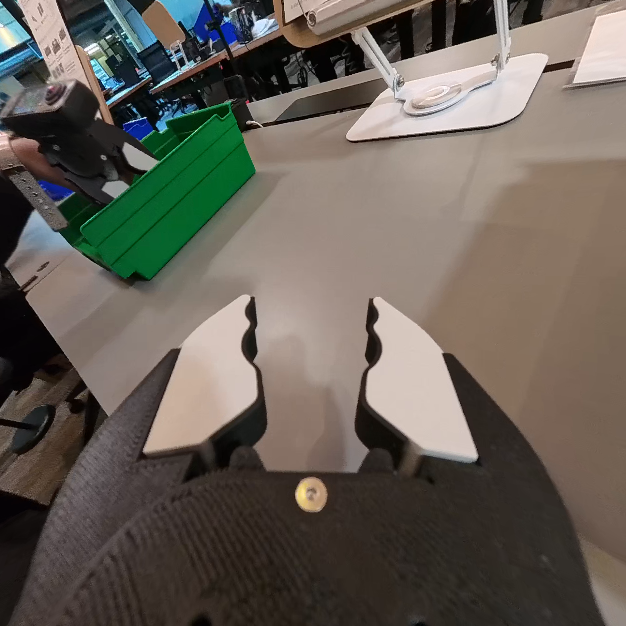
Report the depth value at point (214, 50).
201.7 cm.
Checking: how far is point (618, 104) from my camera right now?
24.7 cm.
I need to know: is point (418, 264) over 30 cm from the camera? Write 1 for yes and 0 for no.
0
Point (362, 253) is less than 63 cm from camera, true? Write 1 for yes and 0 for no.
1
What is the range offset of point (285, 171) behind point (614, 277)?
26.6 cm.
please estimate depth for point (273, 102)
68.8 cm.
